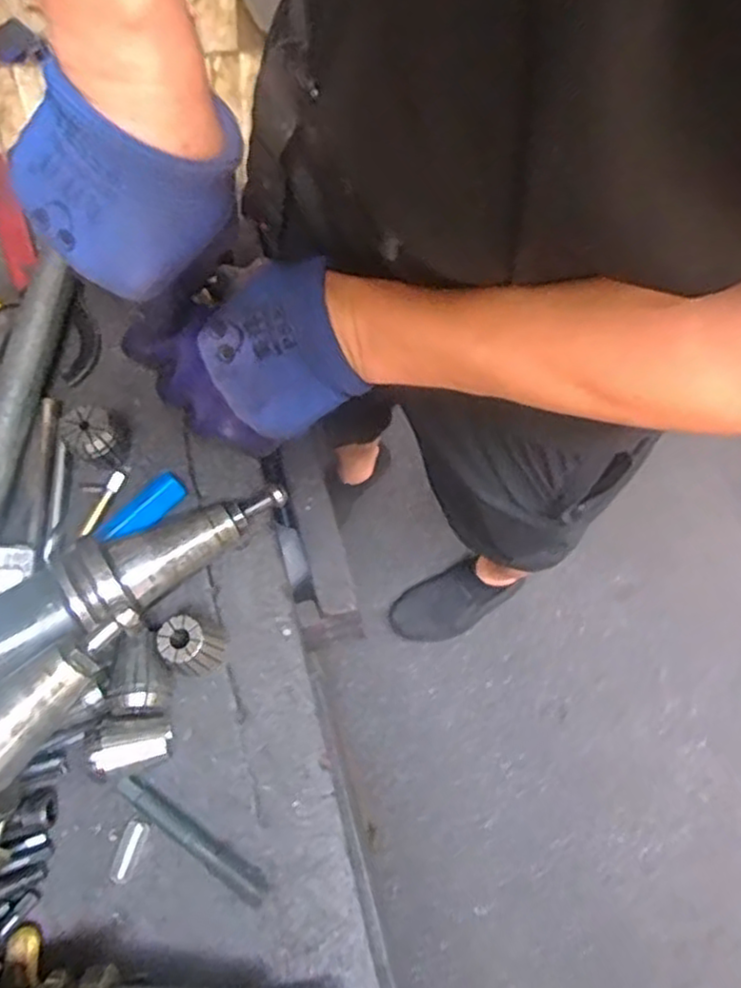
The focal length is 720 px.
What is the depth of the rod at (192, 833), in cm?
36.5
